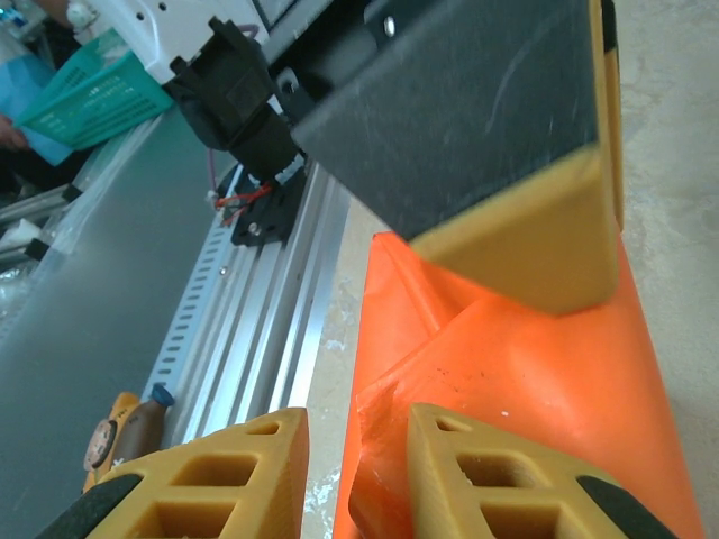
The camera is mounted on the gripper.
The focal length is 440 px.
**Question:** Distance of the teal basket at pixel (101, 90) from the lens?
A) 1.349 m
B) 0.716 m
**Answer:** B)

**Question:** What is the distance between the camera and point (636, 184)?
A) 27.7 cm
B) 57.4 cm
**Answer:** A)

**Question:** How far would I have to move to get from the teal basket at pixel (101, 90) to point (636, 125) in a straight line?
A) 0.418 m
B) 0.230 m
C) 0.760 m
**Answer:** C)

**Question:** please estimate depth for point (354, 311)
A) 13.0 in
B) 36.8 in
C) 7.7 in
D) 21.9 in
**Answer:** A)

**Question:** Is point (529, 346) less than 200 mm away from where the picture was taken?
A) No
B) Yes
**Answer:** B)

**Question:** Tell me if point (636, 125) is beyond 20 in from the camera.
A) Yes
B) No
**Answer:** B)

